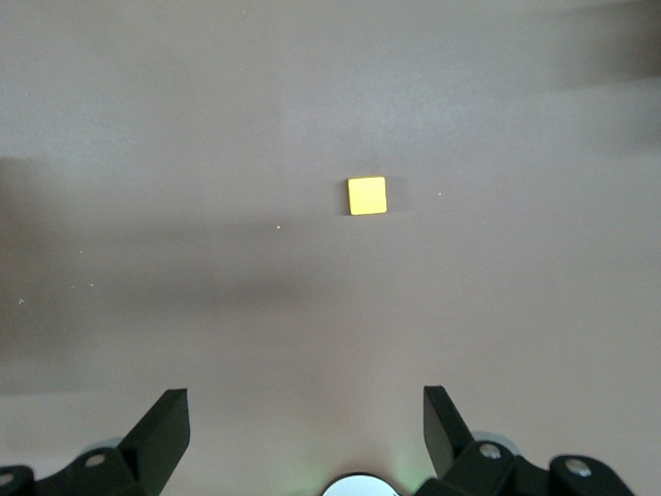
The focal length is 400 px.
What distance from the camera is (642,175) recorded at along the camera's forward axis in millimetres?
586

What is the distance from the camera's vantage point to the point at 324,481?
717mm

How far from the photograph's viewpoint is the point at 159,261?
0.629m

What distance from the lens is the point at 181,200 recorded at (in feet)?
1.991

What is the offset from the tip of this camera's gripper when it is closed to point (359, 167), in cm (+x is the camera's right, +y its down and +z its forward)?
(5.1, -18.1, 42.8)

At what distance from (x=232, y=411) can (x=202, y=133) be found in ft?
1.516

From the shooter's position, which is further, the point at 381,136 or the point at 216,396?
the point at 216,396

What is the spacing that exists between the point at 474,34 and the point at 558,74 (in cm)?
13.2

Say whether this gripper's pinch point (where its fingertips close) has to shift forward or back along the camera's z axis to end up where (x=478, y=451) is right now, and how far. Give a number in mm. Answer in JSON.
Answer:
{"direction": "back", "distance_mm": 58}

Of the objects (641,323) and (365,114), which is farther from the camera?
(641,323)

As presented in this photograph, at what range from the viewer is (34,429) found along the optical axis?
702mm

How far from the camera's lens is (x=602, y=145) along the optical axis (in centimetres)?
57.7

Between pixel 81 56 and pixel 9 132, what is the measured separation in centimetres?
16.0

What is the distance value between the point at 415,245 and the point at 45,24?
0.614 metres

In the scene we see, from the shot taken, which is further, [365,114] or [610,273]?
[610,273]

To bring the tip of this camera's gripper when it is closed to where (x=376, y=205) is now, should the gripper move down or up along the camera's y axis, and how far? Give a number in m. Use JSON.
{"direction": "up", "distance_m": 0.122}

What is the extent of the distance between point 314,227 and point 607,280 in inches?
18.44

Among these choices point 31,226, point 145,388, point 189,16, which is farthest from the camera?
point 145,388

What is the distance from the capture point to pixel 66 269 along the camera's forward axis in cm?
63.4

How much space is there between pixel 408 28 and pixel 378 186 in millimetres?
222

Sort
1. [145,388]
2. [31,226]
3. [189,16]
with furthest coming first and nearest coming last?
1. [145,388]
2. [31,226]
3. [189,16]

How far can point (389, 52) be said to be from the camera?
55.5 cm

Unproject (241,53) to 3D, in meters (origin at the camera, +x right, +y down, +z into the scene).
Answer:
(-0.129, -0.276, 0.559)

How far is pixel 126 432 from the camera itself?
2.298ft

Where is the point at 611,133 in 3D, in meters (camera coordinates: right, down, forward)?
(0.404, -0.168, 0.573)

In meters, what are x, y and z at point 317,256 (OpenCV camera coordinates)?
(-0.024, 0.011, 0.623)

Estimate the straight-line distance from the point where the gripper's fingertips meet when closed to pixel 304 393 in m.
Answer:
0.546
